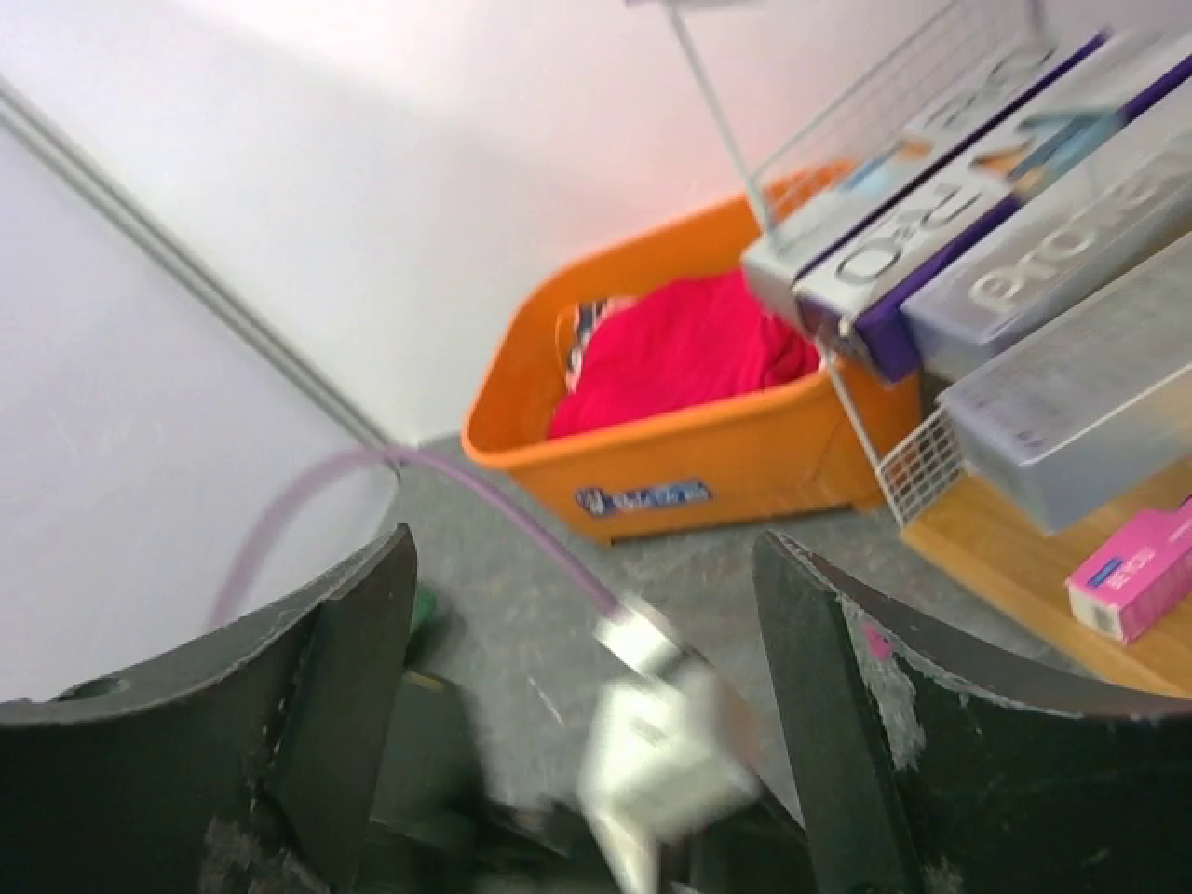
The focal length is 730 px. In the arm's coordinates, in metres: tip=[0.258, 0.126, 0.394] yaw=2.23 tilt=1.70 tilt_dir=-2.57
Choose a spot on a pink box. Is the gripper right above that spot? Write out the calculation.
Pink box: at (1131, 582)
Spot straight below the gripper: (753, 725)
Error right in the picture: about 0.145 m
Error up in the picture: about 0.147 m
Picture right, in the arm's axes = (cos(yaw), sin(yaw)) = (cos(2.23), sin(2.23)) = (-0.612, 0.790)
Picture up, in the arm's axes = (-sin(yaw), cos(yaw)) = (-0.790, -0.612)
Move = error right * picture right + error up * picture up = 0.145 * (-0.612, 0.790) + 0.147 * (-0.790, -0.612) = (-0.205, 0.025) m
Goal = tip + move = (0.258, 0.126) + (-0.205, 0.025) = (0.053, 0.151) m
Length of the move = sqrt((-0.205)^2 + 0.025^2) = 0.207 m
Lined up (within 0.02 m)? 0.207 >= 0.02, so no
